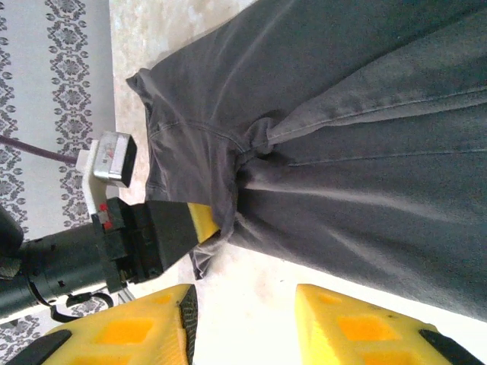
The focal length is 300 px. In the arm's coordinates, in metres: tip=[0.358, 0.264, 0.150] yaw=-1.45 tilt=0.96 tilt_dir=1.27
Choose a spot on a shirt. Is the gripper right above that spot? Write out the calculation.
Shirt: at (342, 152)
Going straight down, the gripper lands at: (427, 229)
Offset right in the picture ≈ -0.058 m
Offset up in the picture ≈ 0.045 m
Picture right, in the arm's axes = (cos(yaw), sin(yaw)) = (cos(-1.45), sin(-1.45)) = (0.121, -0.993)
Picture up, in the arm's axes = (-sin(yaw), cos(yaw)) = (0.993, 0.121)
Move = offset right × picture right + offset up × picture up = -0.058 × (0.121, -0.993) + 0.045 × (0.993, 0.121) = (0.038, 0.063) m
Target = tip + move = (0.358, 0.264) + (0.038, 0.063) = (0.396, 0.327) m
Length of the move = √(0.038² + 0.063²) = 0.074 m
Lined up (within 0.02 m)? 0.074 ≥ 0.02, so no
